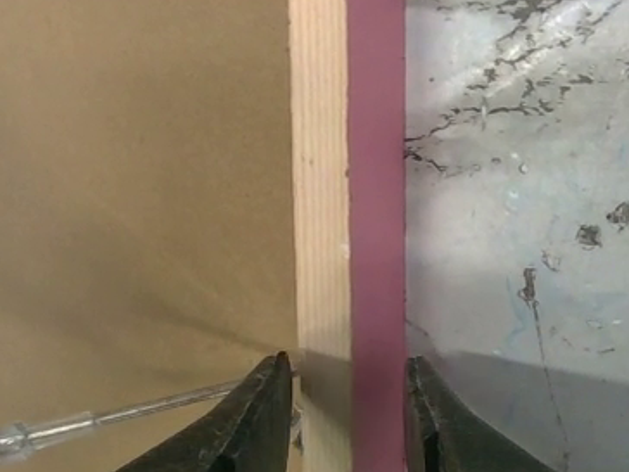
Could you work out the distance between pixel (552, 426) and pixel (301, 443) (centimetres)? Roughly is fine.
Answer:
around 6cm
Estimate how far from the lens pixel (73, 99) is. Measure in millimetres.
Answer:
around 216mm
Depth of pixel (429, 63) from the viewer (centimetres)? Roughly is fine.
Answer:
around 14cm
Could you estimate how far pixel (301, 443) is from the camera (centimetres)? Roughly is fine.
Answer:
around 17cm
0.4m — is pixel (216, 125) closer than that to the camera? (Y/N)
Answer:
Y
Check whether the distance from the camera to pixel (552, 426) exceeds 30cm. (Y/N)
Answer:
N
